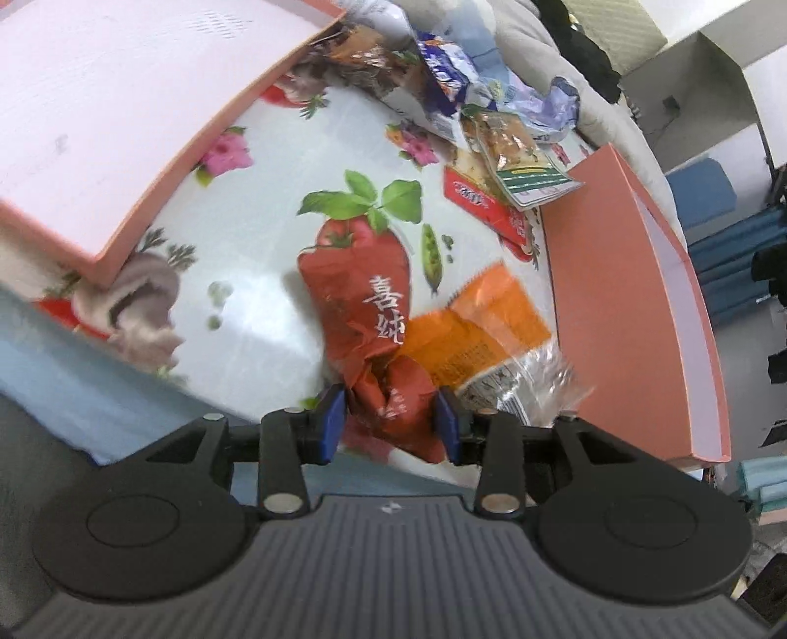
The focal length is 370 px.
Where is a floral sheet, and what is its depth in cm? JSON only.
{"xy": [209, 307], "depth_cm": 16.3}
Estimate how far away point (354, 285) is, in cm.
16.5
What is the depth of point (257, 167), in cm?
20.5
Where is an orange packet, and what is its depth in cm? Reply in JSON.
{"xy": [490, 325], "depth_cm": 18.1}
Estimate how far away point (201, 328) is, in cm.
15.8
